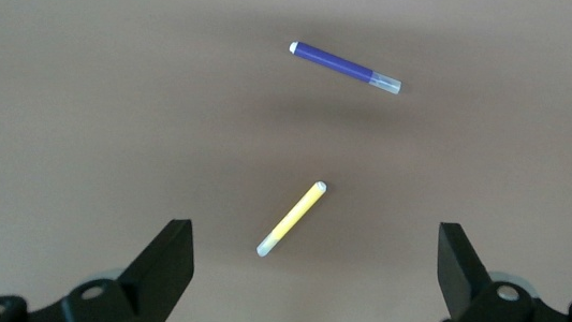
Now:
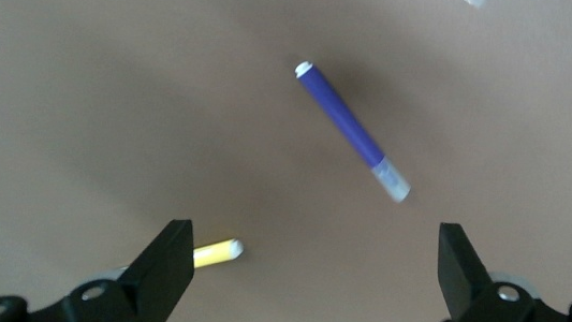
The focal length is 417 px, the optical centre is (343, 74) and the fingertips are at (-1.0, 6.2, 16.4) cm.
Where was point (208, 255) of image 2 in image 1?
[308, 200]
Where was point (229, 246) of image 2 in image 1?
[317, 186]
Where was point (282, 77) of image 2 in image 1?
[285, 59]
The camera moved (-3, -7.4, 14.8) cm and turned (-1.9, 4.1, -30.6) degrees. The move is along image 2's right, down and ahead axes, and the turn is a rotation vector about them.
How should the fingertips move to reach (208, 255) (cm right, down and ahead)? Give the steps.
Same point in image 1: (308, 200)
Lens distortion: small
Without the rotation = (308, 200) rotated by (1.9, -4.1, 30.6) degrees = (223, 144)
Disparity in y = 144 - 255 = -111 px
Pixels from centre = 144 - 74 = 70 px
Depth = (focal length * move down - pixels from centre * move ahead) / disparity = (417 * (-7.4) - 70 * 14.8) / (-111) = (-3085.8 - 1036) / (-111) = -4121.8 / (-111) = 37.1 cm
Right of the camera ≈ -12.1 cm
Down from the camera ≈ 16.3 cm
From the fingertips = (right, down, depth) - fingertips = (-12.1, 16.3, 37.1) - (-1.0, 6.2, 16.4) = (-11.1, 10.1, 20.7) cm
Is that point where the fingertips would close? no
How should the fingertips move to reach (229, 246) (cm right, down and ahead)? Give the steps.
Same point in image 1: (317, 186)
Lens distortion: small
Without the rotation = (317, 186) rotated by (1.9, -4.1, 30.6) degrees = (238, 136)
Disparity in y = 136 - 246 = -110 px
Pixels from centre = 136 - 74 = 62 px
Depth = (focal length * move down - pixels from centre * move ahead) / disparity = (417 * (-7.4) - 62 * 14.8) / (-110) = (-3085.8 - 917.6) / (-110) = -4003.4 / (-110) = 36.4 cm
Right of the camera ≈ -10.1 cm
Down from the camera ≈ 15.2 cm
From the fingertips = (right, down, depth) - fingertips = (-10.1, 15.2, 36.4) - (-1.0, 6.2, 16.4) = (-9.1, 9.0, 20.0) cm
Is that point where the fingertips would close? no
